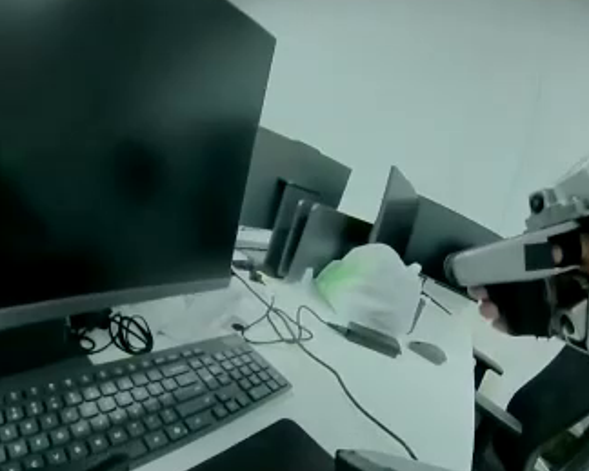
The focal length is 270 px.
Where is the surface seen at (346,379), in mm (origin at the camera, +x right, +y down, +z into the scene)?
(97, 237, 425)

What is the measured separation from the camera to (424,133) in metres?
1.59

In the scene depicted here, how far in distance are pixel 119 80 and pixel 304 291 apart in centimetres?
69.3

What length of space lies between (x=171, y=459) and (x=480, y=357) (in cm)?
159.8

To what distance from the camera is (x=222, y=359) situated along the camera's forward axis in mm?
331

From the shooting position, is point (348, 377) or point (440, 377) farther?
point (440, 377)

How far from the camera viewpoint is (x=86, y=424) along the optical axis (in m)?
0.15

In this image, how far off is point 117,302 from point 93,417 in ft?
0.37

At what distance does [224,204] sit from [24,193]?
201 millimetres

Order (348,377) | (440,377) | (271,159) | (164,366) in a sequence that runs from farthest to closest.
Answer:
(271,159) > (440,377) > (348,377) > (164,366)

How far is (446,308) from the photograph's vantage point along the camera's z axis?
4.473 ft

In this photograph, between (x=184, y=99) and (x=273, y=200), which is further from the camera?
(x=273, y=200)

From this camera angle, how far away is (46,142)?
0.466 ft

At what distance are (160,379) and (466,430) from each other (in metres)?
0.53

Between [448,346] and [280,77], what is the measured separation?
6.726 ft

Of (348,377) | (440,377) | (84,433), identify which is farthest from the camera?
(440,377)

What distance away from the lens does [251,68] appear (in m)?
0.29

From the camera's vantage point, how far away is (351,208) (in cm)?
178.2

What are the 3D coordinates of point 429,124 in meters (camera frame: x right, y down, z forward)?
(0.765, -0.647, 1.574)

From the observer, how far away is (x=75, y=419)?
0.494ft

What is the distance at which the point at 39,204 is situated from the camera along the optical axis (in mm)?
143

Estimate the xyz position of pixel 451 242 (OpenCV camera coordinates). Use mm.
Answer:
(748, 3, 1295)

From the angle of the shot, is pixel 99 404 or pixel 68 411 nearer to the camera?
pixel 68 411
